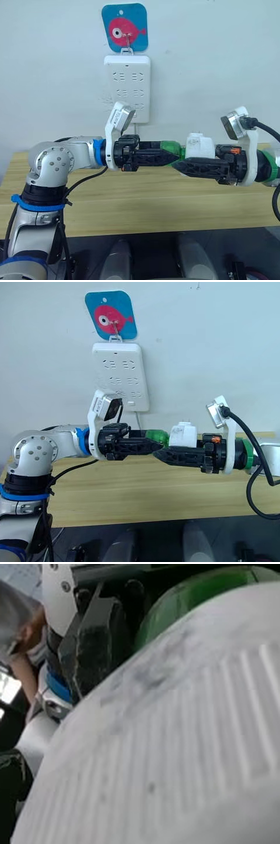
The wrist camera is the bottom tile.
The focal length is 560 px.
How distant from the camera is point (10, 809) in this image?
9.1 cm

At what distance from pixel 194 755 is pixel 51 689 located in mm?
260

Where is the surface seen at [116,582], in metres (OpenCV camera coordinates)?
(-0.006, -0.034, 0.158)

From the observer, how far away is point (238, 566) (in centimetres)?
15.2

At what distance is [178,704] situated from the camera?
0.07m

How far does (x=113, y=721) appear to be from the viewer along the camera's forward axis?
7.2 centimetres

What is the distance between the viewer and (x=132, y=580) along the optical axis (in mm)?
156

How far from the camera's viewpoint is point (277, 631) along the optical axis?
0.07 m

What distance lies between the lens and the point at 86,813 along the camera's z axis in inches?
2.47

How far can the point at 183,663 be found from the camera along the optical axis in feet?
0.24

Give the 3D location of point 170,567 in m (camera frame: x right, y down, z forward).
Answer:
(0.009, -0.038, 0.155)

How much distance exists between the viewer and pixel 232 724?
0.06 meters

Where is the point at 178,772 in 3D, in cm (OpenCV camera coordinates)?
(0.4, 0.7, 5.9)
